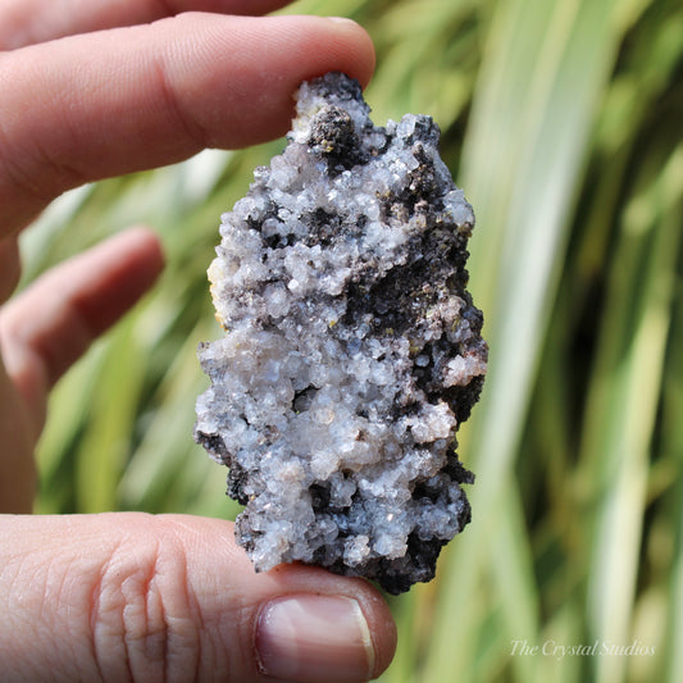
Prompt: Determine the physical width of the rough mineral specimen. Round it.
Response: about 3 centimeters

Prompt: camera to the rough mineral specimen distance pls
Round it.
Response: about 14 centimeters

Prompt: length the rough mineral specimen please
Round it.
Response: about 6 centimeters

